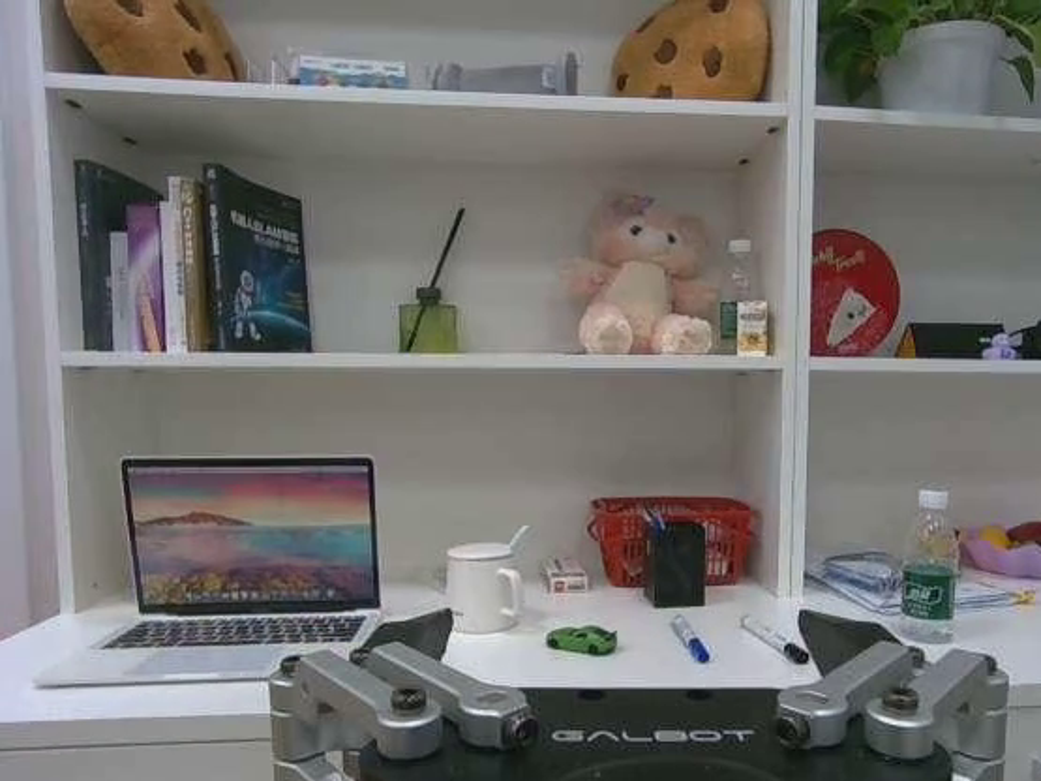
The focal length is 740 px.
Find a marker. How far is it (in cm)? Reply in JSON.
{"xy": [760, 629], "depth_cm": 87.6}
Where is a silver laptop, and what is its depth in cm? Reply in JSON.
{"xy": [256, 554], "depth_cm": 91.1}
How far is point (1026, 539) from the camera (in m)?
1.22
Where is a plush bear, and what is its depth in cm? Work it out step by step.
Pixel: (640, 286)
Endpoints: (567, 275), (696, 275)
Size in pixels = 696 - 567 = 129 px
Real size ≈ 20.9 cm
Distance = focal length · real size / size in pixels = 740 · 20.9 / 129 = 119.9 cm
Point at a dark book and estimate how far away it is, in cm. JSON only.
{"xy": [256, 224], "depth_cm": 106.3}
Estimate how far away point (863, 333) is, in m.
1.20
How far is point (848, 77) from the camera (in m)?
1.18
